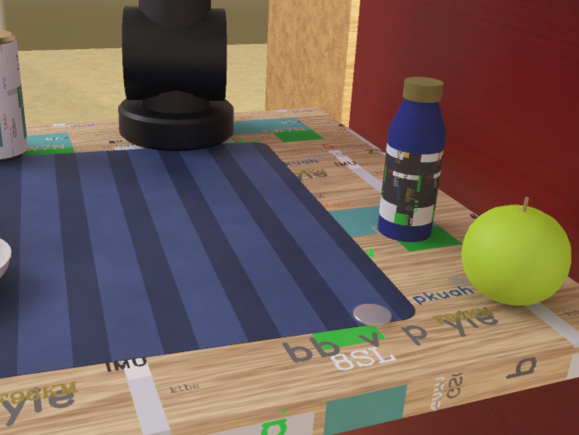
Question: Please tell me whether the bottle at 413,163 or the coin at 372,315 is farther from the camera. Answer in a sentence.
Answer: The bottle is further away.

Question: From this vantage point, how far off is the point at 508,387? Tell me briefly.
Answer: About 45.8 cm from the camera.

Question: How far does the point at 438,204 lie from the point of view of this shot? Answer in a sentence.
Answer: Its depth is about 66.9 cm.

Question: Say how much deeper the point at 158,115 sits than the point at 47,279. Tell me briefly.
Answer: Something like 25.8 cm.

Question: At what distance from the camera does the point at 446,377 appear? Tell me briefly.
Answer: Maybe 43.2 cm.

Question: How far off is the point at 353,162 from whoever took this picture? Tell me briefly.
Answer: Roughly 76.1 cm from the viewpoint.

